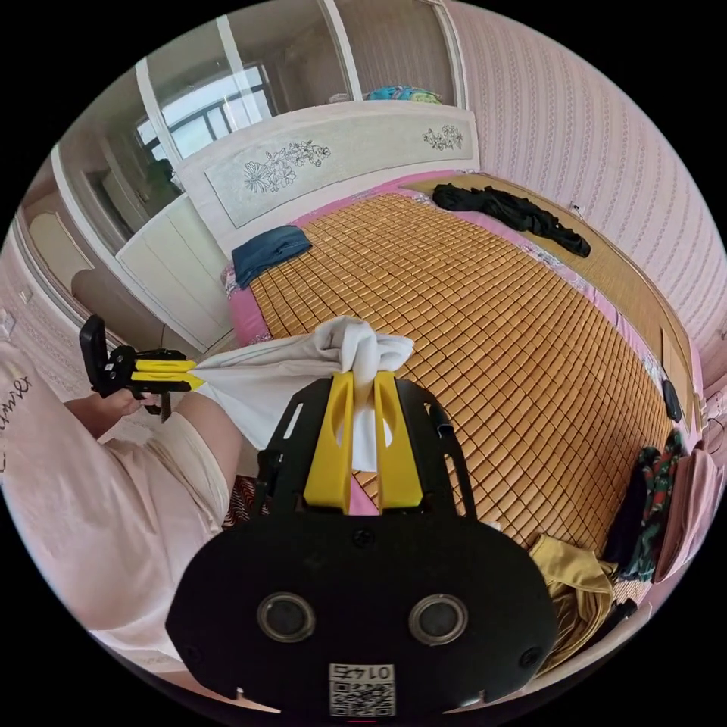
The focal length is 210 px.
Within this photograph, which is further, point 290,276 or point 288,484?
point 290,276

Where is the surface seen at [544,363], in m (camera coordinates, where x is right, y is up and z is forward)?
(0.370, 0.013, 0.344)

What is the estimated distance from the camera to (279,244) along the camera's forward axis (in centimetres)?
58.9

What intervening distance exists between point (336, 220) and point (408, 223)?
295 millimetres

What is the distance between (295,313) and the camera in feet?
1.64

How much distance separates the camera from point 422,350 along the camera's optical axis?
40.1 cm

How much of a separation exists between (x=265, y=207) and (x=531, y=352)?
1085 mm

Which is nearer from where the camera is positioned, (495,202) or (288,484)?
(288,484)

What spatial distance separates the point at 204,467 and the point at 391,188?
1317mm

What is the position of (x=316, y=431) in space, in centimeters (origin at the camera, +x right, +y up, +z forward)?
(-1.9, -2.4, 8.0)

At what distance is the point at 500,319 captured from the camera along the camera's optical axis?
40.6 cm

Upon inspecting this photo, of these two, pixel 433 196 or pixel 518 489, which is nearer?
pixel 518 489

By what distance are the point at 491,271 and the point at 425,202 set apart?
1.723 feet

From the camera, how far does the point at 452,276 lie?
0.48 metres

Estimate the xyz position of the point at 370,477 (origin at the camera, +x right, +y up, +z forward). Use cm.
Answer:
(0.8, -17.0, 31.0)

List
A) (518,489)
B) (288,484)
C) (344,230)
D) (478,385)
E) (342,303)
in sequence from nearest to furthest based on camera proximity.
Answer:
(288,484)
(518,489)
(478,385)
(342,303)
(344,230)

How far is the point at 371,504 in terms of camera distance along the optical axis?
0.29m

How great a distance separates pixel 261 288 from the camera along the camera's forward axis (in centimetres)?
58.3

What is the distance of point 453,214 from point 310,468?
36.88 inches

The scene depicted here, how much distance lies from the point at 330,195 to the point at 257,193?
0.34 metres

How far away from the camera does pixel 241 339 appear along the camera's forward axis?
0.52m

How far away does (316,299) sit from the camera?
0.51 m

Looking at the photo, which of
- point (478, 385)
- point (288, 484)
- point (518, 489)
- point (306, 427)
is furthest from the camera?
point (478, 385)
